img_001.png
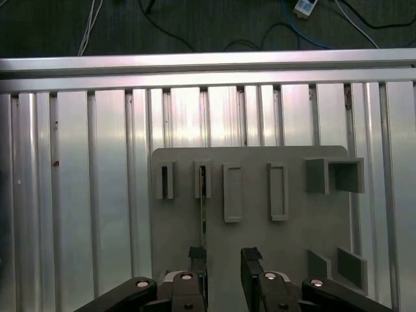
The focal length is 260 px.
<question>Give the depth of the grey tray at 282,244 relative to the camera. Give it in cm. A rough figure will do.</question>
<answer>Around 27 cm.</answer>
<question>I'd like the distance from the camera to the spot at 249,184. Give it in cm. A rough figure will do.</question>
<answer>Around 27 cm.</answer>
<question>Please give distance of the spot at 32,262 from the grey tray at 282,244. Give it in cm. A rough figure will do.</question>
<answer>Around 26 cm.</answer>
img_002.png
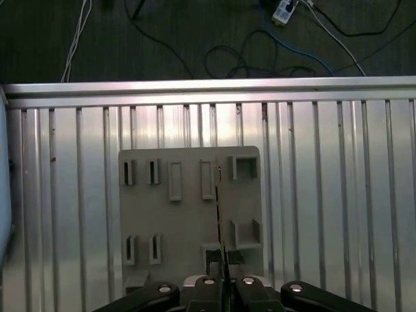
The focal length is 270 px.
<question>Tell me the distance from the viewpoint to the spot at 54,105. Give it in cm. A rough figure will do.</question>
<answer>Around 40 cm.</answer>
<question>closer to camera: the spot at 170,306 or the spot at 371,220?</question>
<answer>The spot at 170,306.</answer>
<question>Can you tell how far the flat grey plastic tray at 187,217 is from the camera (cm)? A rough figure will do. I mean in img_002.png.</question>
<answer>Around 39 cm.</answer>
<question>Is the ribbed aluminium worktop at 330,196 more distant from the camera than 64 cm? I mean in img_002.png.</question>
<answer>Nope.</answer>
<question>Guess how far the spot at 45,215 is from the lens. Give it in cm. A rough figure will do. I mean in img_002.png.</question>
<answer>Around 39 cm.</answer>
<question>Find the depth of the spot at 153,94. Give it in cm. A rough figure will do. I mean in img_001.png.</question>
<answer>Around 28 cm.</answer>
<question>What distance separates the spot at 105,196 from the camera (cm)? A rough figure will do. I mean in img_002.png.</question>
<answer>Around 40 cm.</answer>
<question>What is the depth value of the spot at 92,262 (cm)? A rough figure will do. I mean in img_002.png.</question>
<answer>Around 39 cm.</answer>
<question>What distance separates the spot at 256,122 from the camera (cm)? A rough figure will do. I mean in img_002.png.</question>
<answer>Around 41 cm.</answer>
